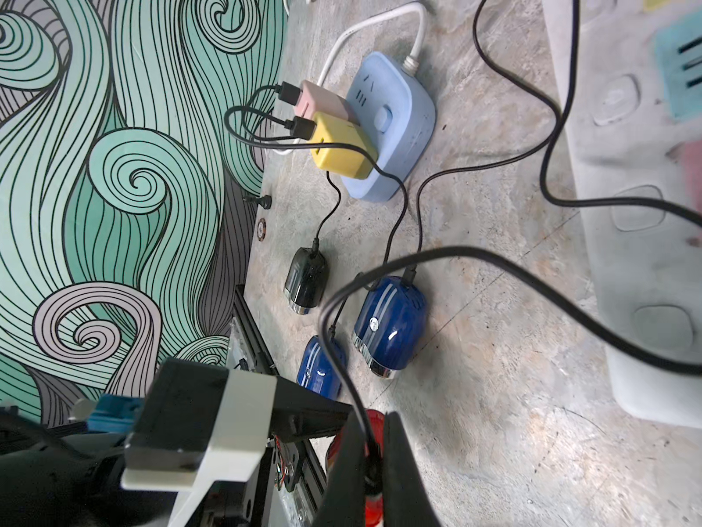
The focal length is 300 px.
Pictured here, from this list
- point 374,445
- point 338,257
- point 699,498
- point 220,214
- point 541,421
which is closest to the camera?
point 374,445

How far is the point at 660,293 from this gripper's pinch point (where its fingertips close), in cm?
11.0

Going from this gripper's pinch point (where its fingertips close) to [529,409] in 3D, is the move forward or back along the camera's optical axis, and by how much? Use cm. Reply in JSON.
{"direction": "forward", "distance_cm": 6.2}

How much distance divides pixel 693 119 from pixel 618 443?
12.6cm

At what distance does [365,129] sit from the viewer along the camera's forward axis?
0.244 meters

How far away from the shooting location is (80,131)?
1.505 ft

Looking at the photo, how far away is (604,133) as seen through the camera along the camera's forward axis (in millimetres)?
113

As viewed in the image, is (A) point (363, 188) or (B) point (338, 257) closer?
(A) point (363, 188)

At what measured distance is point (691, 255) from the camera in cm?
9.2

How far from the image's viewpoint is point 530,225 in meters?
0.160

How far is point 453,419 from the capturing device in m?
0.196

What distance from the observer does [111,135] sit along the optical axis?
1.564 ft

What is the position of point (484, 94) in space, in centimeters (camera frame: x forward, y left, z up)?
(18.8, -8.8, 10.4)

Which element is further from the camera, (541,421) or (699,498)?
(541,421)

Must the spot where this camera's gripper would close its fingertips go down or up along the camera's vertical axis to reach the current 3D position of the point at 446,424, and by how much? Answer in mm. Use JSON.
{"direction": "down", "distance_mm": 52}

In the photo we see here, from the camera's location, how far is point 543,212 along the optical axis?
0.508ft

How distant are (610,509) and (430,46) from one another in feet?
0.943

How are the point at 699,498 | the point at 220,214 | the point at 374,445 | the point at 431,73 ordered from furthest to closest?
the point at 220,214
the point at 431,73
the point at 699,498
the point at 374,445

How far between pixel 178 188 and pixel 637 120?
0.605m

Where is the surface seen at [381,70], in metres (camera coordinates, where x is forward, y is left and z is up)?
(0.232, -0.025, 0.143)

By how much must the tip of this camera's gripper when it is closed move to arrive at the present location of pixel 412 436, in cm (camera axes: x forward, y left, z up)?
(12.9, -4.1, -7.3)

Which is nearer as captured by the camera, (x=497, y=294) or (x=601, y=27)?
(x=601, y=27)

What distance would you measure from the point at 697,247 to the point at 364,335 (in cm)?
18.3

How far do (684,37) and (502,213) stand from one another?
94mm

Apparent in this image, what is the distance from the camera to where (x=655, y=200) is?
0.099 metres

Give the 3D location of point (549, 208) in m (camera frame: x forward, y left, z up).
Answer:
(0.152, -0.107, 0.028)

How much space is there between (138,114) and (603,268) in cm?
60.8
